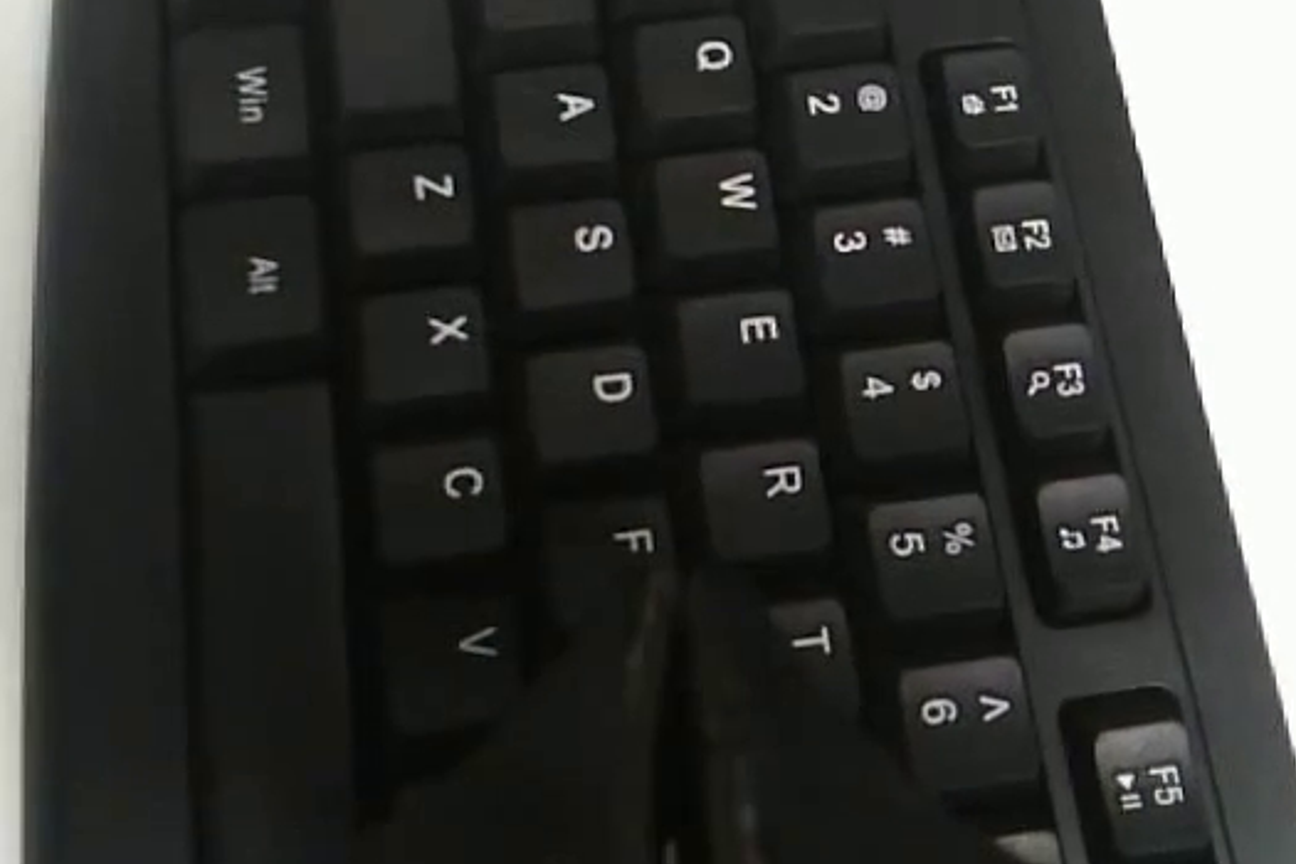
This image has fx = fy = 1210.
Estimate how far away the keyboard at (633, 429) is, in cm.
14.7
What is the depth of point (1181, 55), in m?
0.183
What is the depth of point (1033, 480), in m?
0.146
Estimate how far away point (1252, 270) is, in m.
0.176
